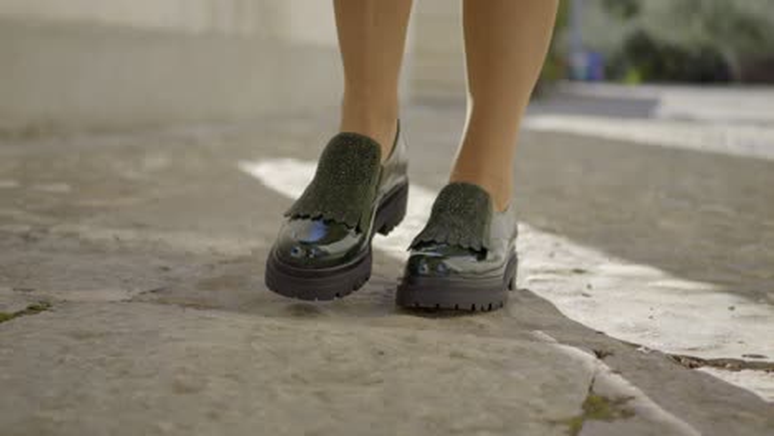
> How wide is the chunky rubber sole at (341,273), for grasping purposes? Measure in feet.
roughly 0.3 feet
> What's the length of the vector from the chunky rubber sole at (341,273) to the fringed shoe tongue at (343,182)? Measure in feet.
Somewhere around 0.3 feet.
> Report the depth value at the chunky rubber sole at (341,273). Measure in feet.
That's 4.7 feet.
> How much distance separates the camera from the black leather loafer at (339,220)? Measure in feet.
The black leather loafer at (339,220) sits about 4.8 feet away.
